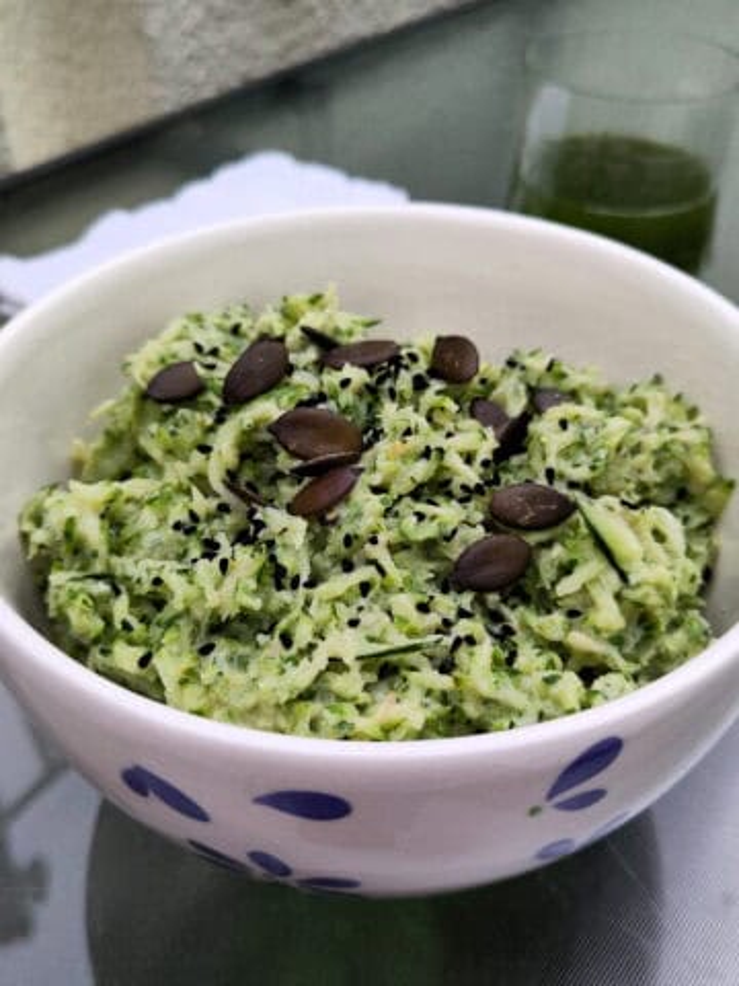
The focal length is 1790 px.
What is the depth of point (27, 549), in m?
0.42
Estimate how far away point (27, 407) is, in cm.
43.4
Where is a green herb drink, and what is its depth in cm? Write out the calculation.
Pixel: (625, 194)
Opposite edges: (530, 167), (713, 218)
Apparent size = √((713 - 530)² + (218 - 167)²) = 190 px
True size ≈ 6.3 cm
Depth = focal length × true size / apparent size = 1790 × 6.3 / 190 = 59.4 cm
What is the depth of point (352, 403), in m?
0.43
